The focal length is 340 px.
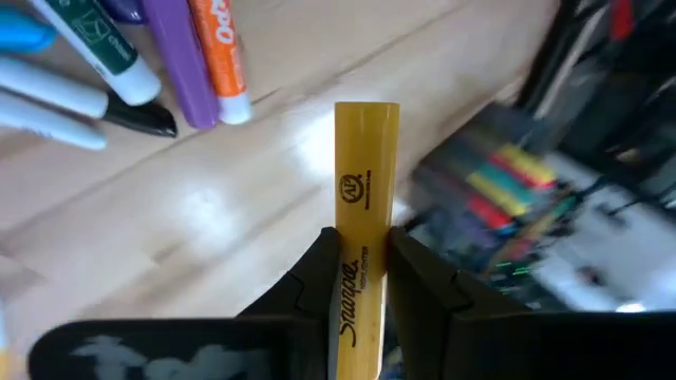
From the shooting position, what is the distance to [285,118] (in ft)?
0.784

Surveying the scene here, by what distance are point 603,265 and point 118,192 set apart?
4.687 m

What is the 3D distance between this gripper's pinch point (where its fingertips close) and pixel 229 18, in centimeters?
11.9

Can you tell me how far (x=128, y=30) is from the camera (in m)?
0.142

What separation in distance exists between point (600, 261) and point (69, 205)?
4.705 m

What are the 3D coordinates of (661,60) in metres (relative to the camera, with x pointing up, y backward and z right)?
(1.267, -3.408, 3.260)

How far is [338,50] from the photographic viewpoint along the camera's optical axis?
0.230m

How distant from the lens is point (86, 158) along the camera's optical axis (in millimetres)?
167

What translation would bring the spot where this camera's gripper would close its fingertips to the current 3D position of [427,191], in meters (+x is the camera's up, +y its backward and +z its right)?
(0.013, -0.327, 0.105)

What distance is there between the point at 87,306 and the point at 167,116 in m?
0.152

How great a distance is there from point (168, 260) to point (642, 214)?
4862 millimetres

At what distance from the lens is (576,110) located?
14.692 feet

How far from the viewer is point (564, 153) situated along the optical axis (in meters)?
4.303

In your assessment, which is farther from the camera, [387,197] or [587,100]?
[587,100]

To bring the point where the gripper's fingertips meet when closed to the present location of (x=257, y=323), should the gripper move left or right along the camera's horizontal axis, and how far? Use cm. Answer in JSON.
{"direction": "left", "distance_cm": 1.9}

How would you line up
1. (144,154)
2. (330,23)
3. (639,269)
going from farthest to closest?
1. (639,269)
2. (330,23)
3. (144,154)

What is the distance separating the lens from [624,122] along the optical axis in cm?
408.8

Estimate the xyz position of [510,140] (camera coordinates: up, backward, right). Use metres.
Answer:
(0.059, -0.434, 0.222)

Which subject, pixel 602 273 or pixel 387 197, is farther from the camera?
pixel 602 273

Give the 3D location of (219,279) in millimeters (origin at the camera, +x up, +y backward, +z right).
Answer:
(-84, -313, -106)

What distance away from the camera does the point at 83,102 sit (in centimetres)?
14.2

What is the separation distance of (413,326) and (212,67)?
0.147m

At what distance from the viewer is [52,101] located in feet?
0.447

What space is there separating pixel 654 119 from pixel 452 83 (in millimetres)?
4954

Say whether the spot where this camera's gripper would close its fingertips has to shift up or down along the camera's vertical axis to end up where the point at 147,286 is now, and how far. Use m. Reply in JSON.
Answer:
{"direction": "down", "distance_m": 0.055}

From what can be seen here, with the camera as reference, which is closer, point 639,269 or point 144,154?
point 144,154

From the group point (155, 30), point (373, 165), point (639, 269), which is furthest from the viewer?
point (639, 269)
